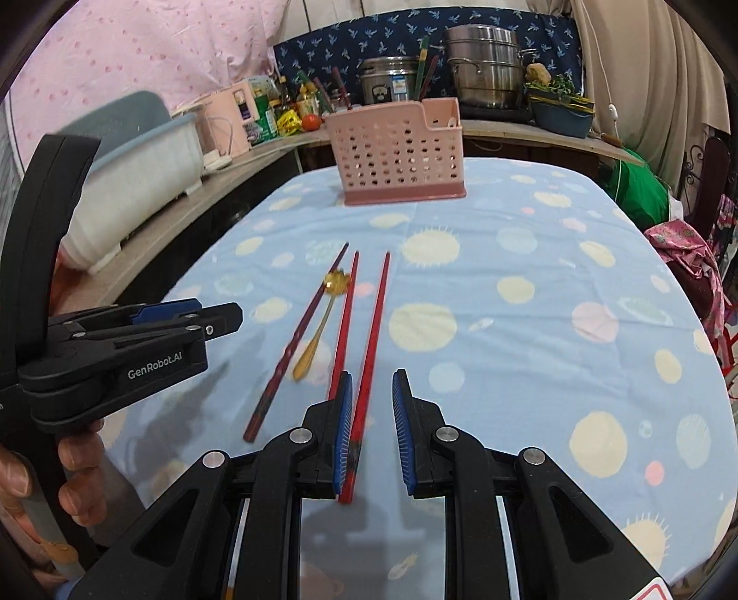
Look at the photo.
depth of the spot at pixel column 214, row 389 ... 21 centimeters
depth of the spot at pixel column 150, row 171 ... 37 centimeters
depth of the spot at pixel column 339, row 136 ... 34 centimeters
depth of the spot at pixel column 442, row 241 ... 30 centimeters
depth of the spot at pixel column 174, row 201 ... 51 centimeters
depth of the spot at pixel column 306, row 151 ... 85 centimeters
